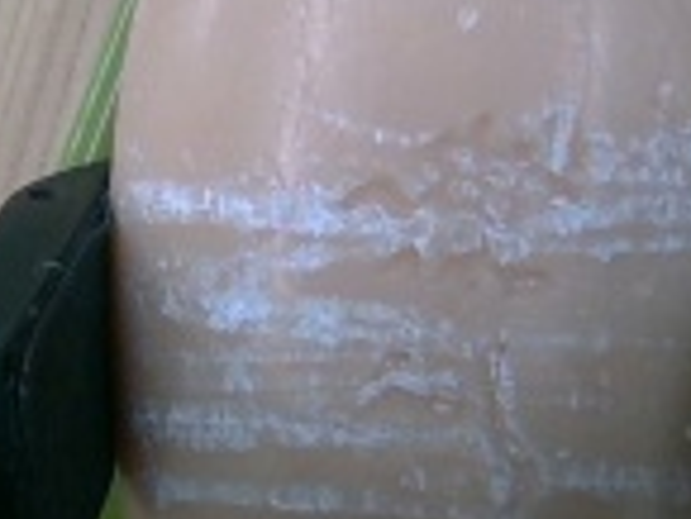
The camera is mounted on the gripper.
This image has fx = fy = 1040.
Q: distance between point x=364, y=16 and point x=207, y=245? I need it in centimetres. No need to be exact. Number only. 2
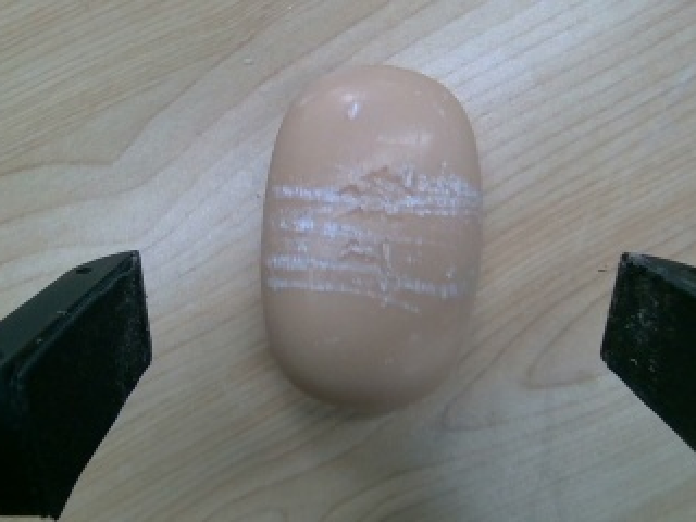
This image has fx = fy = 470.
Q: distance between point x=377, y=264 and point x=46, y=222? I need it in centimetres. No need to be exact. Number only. 10
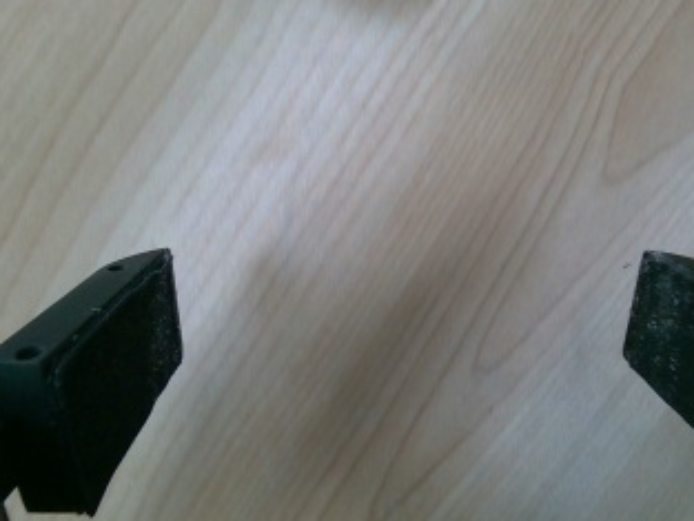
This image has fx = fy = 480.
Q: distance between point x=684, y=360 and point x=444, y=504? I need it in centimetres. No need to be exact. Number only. 8
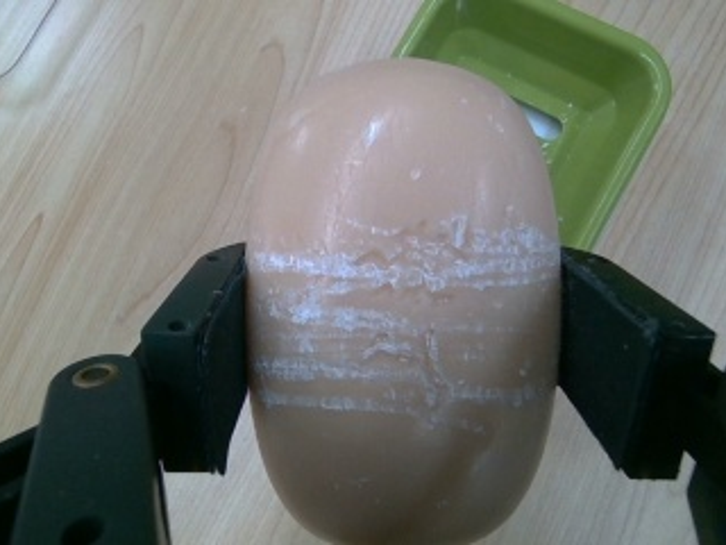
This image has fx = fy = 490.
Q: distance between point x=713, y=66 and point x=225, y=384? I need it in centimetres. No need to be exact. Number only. 23
